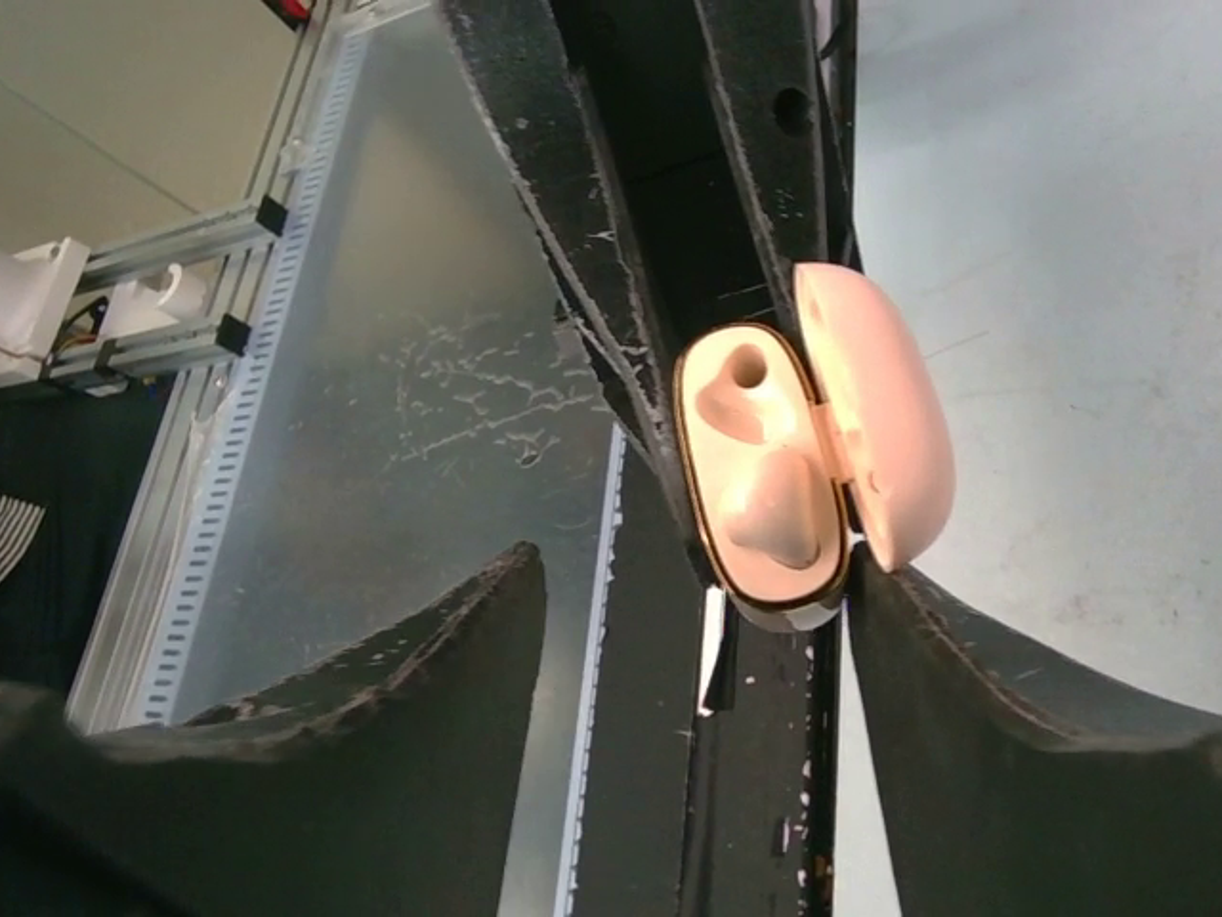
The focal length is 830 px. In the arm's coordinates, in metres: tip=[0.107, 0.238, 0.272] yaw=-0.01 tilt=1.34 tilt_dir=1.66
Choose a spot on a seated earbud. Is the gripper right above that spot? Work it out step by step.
Seated earbud: pixel (766, 505)
Going straight down, the gripper lands at: (694, 558)
Error right in the image ≈ 0.021 m
Error up in the image ≈ -0.001 m
Image right, in the arm's axes = (cos(yaw), sin(yaw)) = (cos(-0.01), sin(-0.01)) = (1.000, -0.010)
Image up, in the arm's axes = (-sin(yaw), cos(yaw)) = (0.010, 1.000)
Move = error right * image right + error up * image up = 0.021 * (1.000, -0.010) + (-0.001) * (0.010, 1.000) = (0.021, -0.001) m
Target = tip + move = (0.107, 0.238) + (0.021, -0.001) = (0.128, 0.237) m
Distance to move = sqrt(0.021^2 + (-0.001)^2) = 0.021 m
Lined up (within 0.02 m)? 0.021 >= 0.02, so no
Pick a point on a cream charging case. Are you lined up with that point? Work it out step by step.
Cream charging case: pixel (795, 447)
Going straight down, the gripper lands at: (694, 558)
Error right in the image ≈ 0.025 m
Error up in the image ≈ 0.009 m
Image right, in the arm's axes = (cos(yaw), sin(yaw)) = (cos(-0.01), sin(-0.01)) = (1.000, -0.010)
Image up, in the arm's axes = (-sin(yaw), cos(yaw)) = (0.010, 1.000)
Move = error right * image right + error up * image up = 0.025 * (1.000, -0.010) + 0.009 * (0.010, 1.000) = (0.025, 0.009) m
Target = tip + move = (0.107, 0.238) + (0.025, 0.009) = (0.132, 0.247) m
Distance to move = sqrt(0.025^2 + 0.009^2) = 0.027 m
Lined up (within 0.02 m)? 0.027 >= 0.02, so no
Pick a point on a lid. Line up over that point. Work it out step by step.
Lid: pixel (884, 430)
Going straight down, the gripper lands at: (694, 558)
Error right in the image ≈ 0.040 m
Error up in the image ≈ 0.006 m
Image right, in the arm's axes = (cos(yaw), sin(yaw)) = (cos(-0.01), sin(-0.01)) = (1.000, -0.010)
Image up, in the arm's axes = (-sin(yaw), cos(yaw)) = (0.010, 1.000)
Move = error right * image right + error up * image up = 0.040 * (1.000, -0.010) + 0.006 * (0.010, 1.000) = (0.040, 0.006) m
Target = tip + move = (0.107, 0.238) + (0.040, 0.006) = (0.147, 0.244) m
Distance to move = sqrt(0.040^2 + 0.006^2) = 0.040 m
Lined up to begin with (within 0.02 m)? 0.040 >= 0.02, so no
